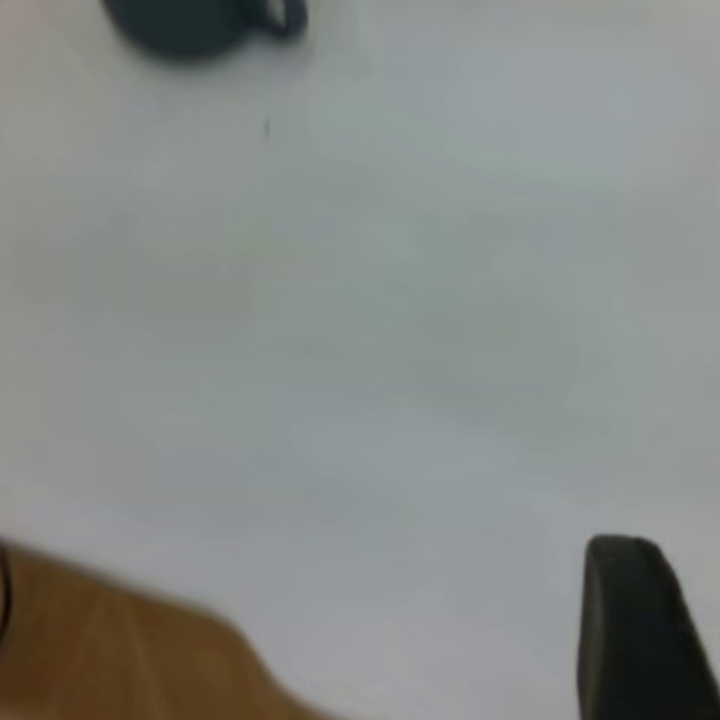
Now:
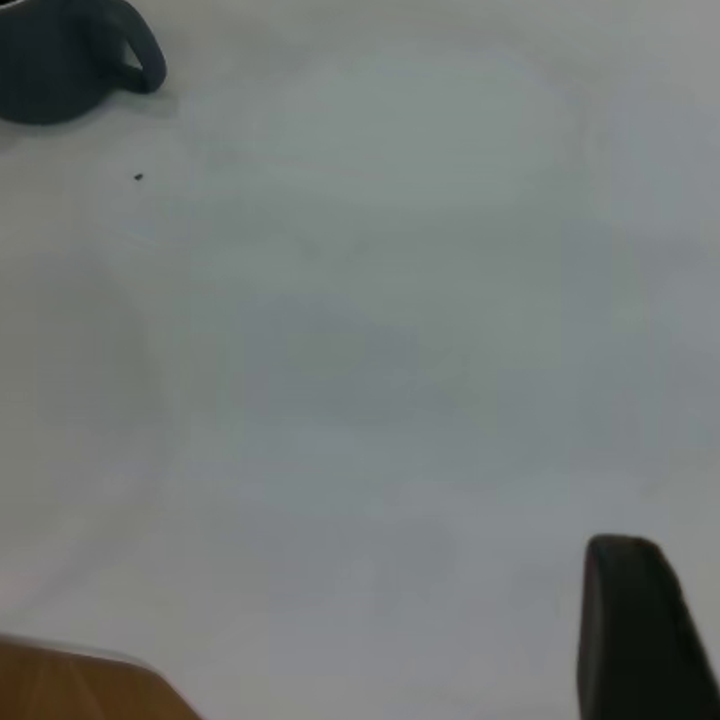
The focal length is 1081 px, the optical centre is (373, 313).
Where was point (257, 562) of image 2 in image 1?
[345, 526]
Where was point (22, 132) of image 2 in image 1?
[159, 67]
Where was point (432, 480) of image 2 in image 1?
[533, 469]
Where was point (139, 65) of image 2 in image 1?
[282, 11]
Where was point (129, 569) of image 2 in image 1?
[216, 514]
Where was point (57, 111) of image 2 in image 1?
[197, 50]
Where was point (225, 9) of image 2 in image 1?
out of view
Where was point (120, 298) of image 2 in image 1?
[237, 244]
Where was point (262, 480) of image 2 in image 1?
[360, 444]
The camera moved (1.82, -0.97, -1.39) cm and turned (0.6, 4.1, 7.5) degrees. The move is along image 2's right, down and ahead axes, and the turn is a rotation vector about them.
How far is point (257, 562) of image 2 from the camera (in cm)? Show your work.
In image 1: (345, 526)
Lens distortion: small
Without the rotation = (345, 526) rotated by (-0.6, -4.1, -7.5) degrees = (296, 545)
Shift in x = 296 - 257 = 39 px
Pixels from centre = 296 - 373 = -77 px
Depth = (focal length * move right - pixels from centre * move ahead) / shift = (1081 * 1.82 - (-77) * (-1.39)) / 39 = (1967.42 - 107.03) / 39 = 1860.39 / 39 = 47.7 cm
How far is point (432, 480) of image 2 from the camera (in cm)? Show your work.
In image 1: (533, 469)
Lens distortion: small
Without the rotation = (533, 469) rotated by (-0.6, -4.1, -7.5) degrees = (475, 462)
Shift in x = 475 - 432 = 43 px
Pixels from centre = 475 - 373 = 102 px
Depth = (focal length * move right - pixels from centre * move ahead) / shift = (1081 * 1.82 - 102 * (-1.39)) / 43 = (1967.42 - (-141.78)) / 43 = 2109.2 / 43 = 49.1 cm
